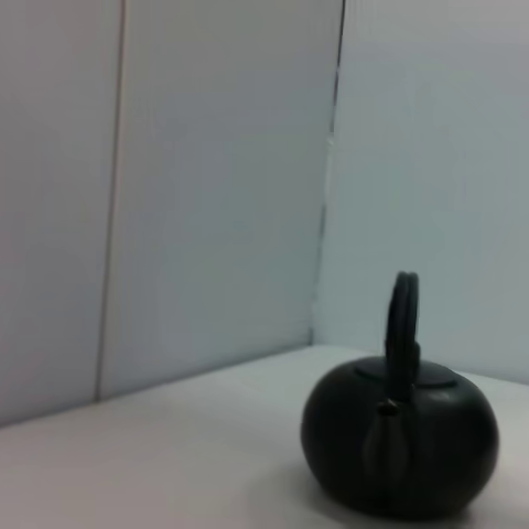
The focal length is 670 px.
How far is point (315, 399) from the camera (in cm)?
44.9
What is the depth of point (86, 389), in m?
0.617
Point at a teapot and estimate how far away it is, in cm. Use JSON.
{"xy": [400, 438], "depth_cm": 39.8}
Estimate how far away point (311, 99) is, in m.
0.894
